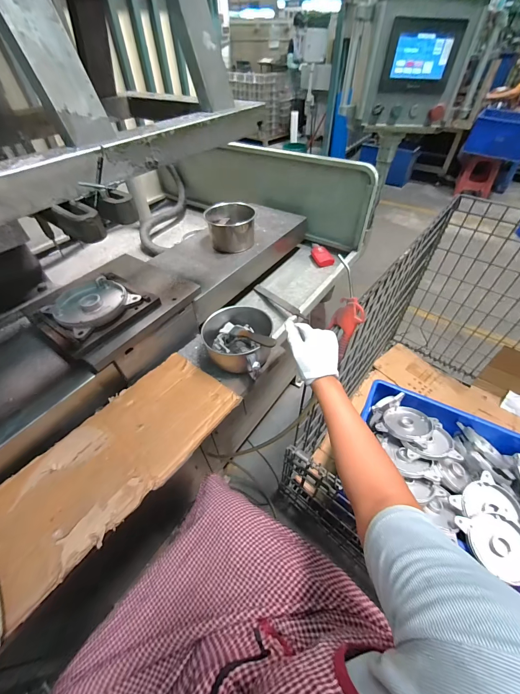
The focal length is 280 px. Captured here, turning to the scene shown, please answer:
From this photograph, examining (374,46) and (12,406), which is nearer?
(12,406)

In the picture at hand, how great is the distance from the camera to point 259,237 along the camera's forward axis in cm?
90.6

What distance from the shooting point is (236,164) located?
111.1 cm

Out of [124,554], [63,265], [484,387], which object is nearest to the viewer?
[124,554]

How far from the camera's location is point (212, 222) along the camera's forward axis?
2.835ft

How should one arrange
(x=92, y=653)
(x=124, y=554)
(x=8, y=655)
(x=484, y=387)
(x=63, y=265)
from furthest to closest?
(x=484, y=387)
(x=63, y=265)
(x=124, y=554)
(x=8, y=655)
(x=92, y=653)

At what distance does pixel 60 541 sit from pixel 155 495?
0.47 metres

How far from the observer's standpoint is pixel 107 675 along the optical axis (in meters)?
0.45

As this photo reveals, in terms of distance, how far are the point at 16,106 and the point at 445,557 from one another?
0.69 m

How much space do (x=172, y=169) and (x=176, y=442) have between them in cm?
129.2

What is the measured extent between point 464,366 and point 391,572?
1459 mm

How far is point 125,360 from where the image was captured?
569 millimetres

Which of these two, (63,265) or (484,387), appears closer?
(63,265)

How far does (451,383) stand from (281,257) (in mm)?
1061

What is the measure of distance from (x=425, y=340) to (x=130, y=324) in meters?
1.43

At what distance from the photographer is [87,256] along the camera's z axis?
1137 millimetres

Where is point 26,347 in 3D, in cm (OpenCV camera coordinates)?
(-51.6, 0.1, 61.8)

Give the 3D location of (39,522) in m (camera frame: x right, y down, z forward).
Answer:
(-0.330, 0.262, 0.418)

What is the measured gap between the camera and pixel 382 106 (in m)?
0.84

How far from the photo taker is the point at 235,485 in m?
1.19

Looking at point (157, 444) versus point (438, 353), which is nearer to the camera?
point (157, 444)

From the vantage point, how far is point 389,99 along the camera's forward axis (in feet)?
2.78

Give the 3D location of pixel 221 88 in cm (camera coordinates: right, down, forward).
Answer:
(-6.3, -41.8, 45.2)
